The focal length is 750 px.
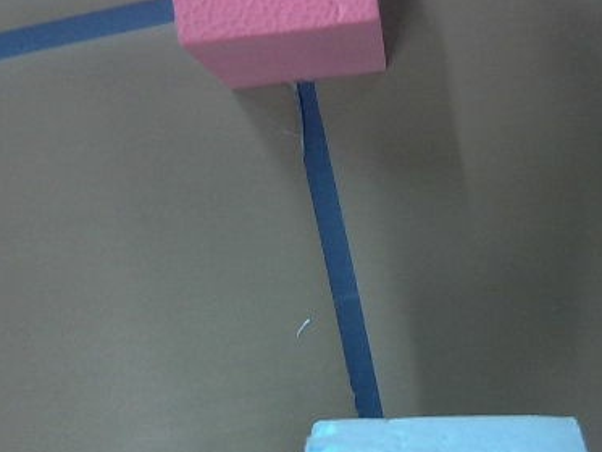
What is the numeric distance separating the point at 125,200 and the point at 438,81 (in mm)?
125

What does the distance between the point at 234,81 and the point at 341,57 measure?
4.2cm

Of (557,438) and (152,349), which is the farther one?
(152,349)

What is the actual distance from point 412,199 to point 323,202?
0.03 m

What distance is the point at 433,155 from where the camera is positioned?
27.7 cm

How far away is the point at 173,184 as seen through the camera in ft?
0.95

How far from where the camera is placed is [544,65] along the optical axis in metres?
0.27

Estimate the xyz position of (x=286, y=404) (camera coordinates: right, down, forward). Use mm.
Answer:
(-6, 67, 281)

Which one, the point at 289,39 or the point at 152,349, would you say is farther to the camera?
the point at 152,349

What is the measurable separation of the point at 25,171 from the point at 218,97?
7.9 centimetres

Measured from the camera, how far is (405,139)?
0.914ft

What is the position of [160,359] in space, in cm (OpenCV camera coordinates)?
(-5.3, 5.1, 28.8)

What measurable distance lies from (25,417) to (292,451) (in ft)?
0.34

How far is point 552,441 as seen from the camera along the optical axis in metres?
0.14

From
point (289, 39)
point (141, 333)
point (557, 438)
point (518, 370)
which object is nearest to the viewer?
point (557, 438)

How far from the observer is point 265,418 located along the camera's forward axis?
0.28 metres

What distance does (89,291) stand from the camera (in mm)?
293

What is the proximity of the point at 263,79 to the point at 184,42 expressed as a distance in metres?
0.05

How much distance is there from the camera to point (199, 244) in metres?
0.29

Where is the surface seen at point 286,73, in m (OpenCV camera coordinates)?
(-0.005, -0.054, 0.273)

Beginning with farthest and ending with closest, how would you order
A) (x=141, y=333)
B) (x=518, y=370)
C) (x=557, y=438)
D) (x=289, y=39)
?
(x=141, y=333), (x=518, y=370), (x=289, y=39), (x=557, y=438)

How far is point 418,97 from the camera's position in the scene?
279 mm
